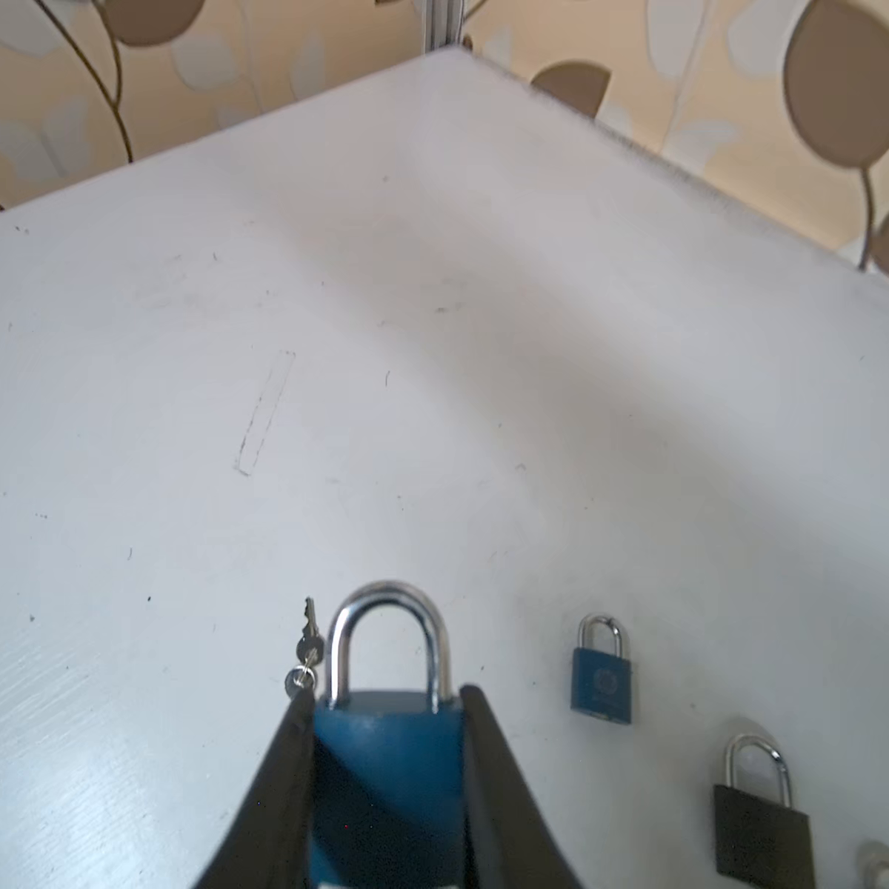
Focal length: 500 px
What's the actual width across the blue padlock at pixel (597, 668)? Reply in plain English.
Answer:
The blue padlock at pixel (597, 668): about 1.0 in.
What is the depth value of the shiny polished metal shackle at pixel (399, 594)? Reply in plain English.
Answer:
Roughly 4.0 in.
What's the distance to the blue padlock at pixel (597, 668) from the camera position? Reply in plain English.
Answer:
8.8 in, roughly.
